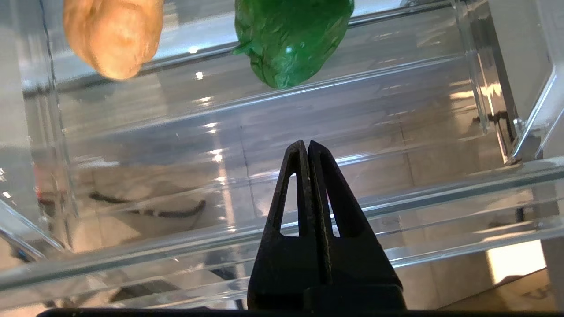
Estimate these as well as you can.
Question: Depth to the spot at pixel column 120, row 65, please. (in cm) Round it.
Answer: 24

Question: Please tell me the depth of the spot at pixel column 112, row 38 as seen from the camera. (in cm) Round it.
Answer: 22

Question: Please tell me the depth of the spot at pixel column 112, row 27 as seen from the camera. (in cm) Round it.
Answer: 22

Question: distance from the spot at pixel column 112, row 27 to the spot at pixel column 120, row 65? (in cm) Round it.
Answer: 3

